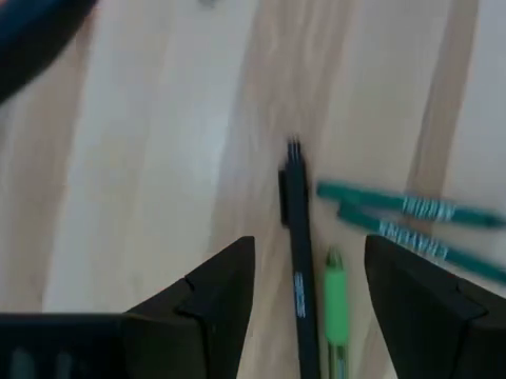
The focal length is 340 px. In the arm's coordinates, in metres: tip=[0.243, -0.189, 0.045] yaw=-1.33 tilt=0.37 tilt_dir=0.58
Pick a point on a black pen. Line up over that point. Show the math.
Black pen: at (293, 185)
Going straight down, the gripper lands at: (317, 231)
Error right in the image ~ -0.011 m
Error up in the image ~ 0.022 m
Image right, in the arm's axes = (cos(yaw), sin(yaw)) = (cos(-1.33), sin(-1.33)) = (0.238, -0.971)
Image up, in the arm's axes = (-sin(yaw), cos(yaw)) = (0.971, 0.238)
Move = error right * image right + error up * image up = -0.011 * (0.238, -0.971) + 0.022 * (0.971, 0.238) = (0.019, 0.016) m
Target = tip + move = (0.243, -0.189) + (0.019, 0.016) = (0.262, -0.173) m
Distance to move = sqrt(0.019**2 + 0.016**2) = 0.025 m
Lined up to begin with (within 0.02 m)? 0.025 >= 0.02, so no
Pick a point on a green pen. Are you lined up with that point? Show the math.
Green pen: at (427, 208)
Going straight down, the gripper lands at: (317, 231)
Error right in the image ~ 0.050 m
Error up in the image ~ 0.011 m
Image right, in the arm's axes = (cos(yaw), sin(yaw)) = (cos(-1.33), sin(-1.33)) = (0.238, -0.971)
Image up, in the arm's axes = (-sin(yaw), cos(yaw)) = (0.971, 0.238)
Move = error right * image right + error up * image up = 0.050 * (0.238, -0.971) + 0.011 * (0.971, 0.238) = (0.023, -0.046) m
Target = tip + move = (0.243, -0.189) + (0.023, -0.046) = (0.266, -0.235) m
Distance to move = sqrt(0.023**2 + (-0.046)**2) = 0.051 m
Lined up (within 0.02 m)? 0.051 >= 0.02, so no
